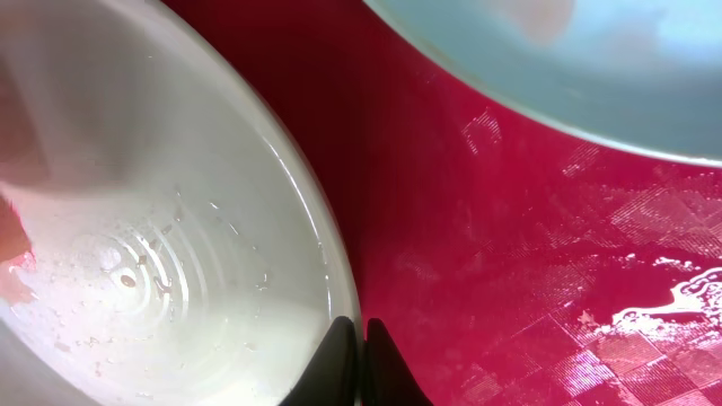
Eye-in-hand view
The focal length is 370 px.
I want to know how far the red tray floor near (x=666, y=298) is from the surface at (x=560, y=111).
About 53mm.
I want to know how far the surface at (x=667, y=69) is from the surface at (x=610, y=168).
About 21mm.
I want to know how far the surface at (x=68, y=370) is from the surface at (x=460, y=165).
About 163mm.
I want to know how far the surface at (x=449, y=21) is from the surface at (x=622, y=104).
About 38mm.
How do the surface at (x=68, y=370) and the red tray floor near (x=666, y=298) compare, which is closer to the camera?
The red tray floor near (x=666, y=298).
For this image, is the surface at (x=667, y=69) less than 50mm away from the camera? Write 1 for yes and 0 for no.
0
